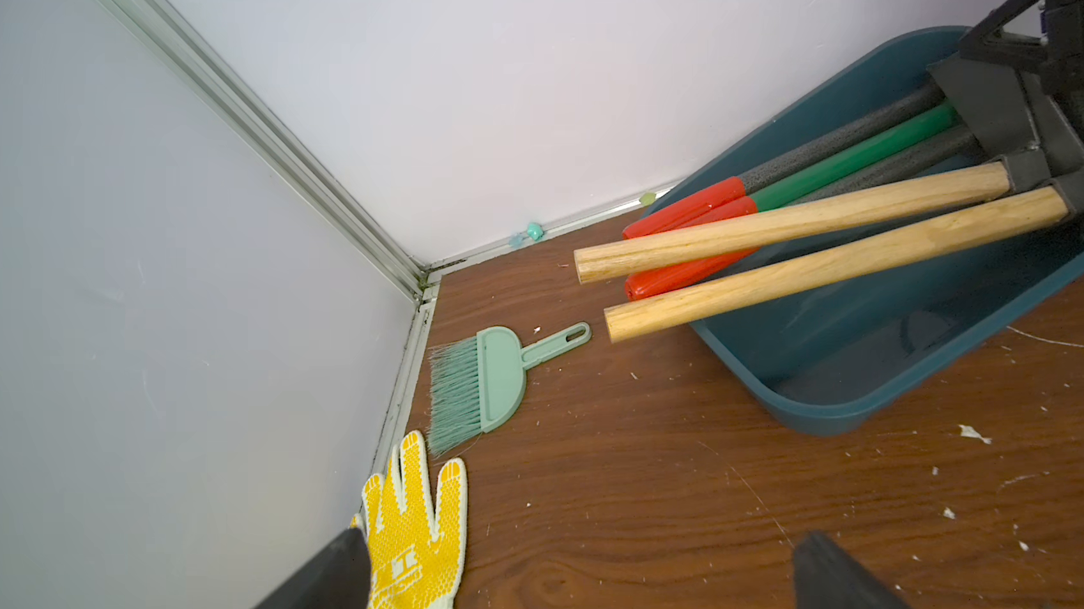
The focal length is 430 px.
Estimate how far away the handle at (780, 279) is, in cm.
28.8
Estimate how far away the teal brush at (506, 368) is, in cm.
46.2
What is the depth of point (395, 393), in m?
0.53
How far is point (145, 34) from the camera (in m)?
0.38
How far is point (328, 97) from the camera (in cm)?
46.2
